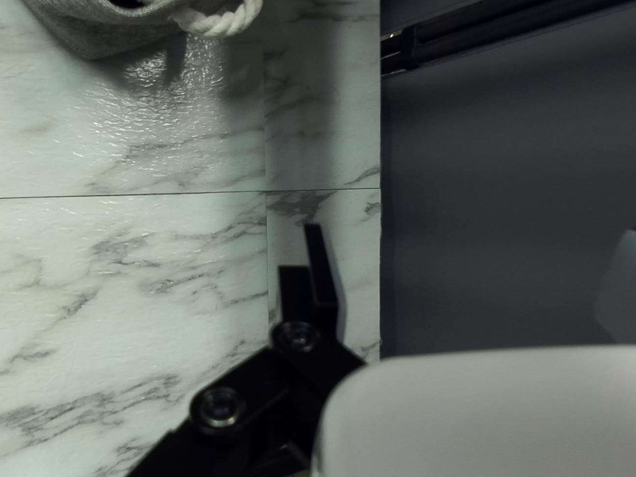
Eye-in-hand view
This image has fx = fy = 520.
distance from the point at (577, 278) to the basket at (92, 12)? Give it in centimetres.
~46 cm

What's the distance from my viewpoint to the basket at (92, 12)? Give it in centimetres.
~32 cm

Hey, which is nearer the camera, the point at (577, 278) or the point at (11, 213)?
the point at (11, 213)

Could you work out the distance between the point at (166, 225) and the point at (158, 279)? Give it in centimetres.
~5 cm

